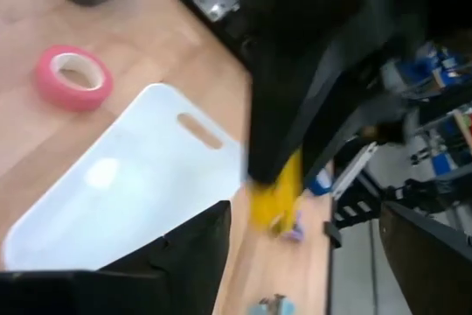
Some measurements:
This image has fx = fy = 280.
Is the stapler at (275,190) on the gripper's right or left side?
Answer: left
